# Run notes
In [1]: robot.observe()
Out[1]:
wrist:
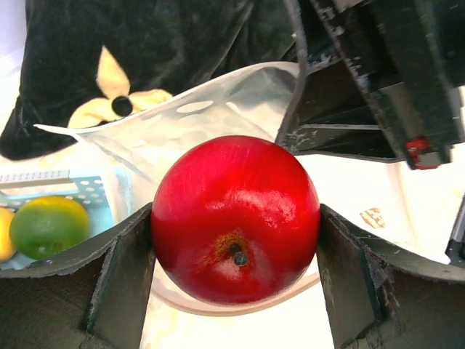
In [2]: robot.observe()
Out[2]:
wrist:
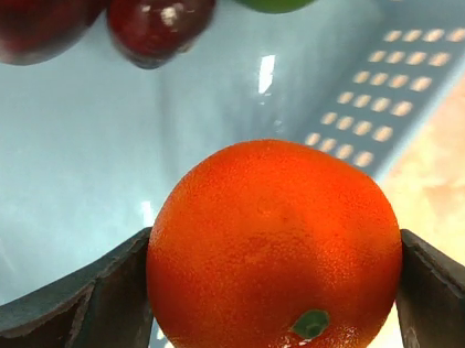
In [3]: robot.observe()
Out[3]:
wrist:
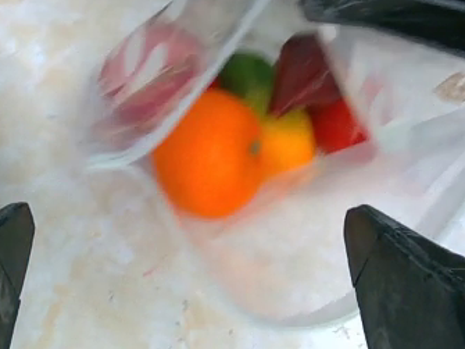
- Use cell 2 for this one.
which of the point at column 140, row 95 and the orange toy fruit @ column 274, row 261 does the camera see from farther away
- the point at column 140, row 95
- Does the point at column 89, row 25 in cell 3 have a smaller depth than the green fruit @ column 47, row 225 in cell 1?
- no
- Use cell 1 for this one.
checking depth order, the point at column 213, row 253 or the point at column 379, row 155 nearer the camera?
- the point at column 213, row 253
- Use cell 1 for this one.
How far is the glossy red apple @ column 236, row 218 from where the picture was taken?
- 10.5 centimeters
